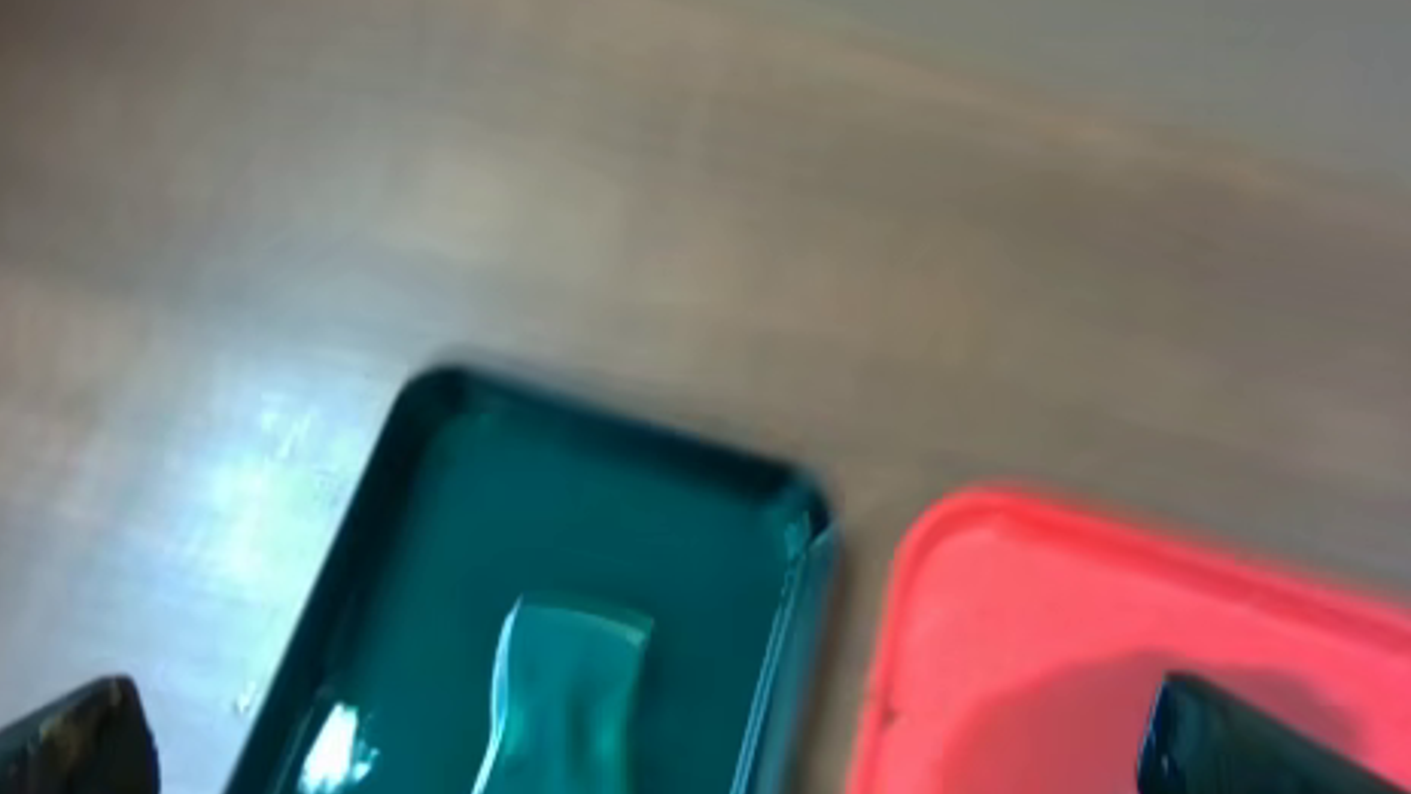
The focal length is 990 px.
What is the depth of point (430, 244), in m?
0.480
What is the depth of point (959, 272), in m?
0.488
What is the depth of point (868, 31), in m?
0.539
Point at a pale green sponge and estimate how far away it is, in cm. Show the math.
Location: (564, 731)
Edges: (492, 728), (631, 741)
Size in pixels = sqrt((631 - 492)**2 + (741 - 728)**2) = 140 px
Physical size ~ 5.4 cm
Distance = focal length * physical size / size in pixels = 990 * 5.4 / 140 = 38.2 cm
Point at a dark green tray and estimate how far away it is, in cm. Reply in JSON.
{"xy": [412, 561], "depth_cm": 41.3}
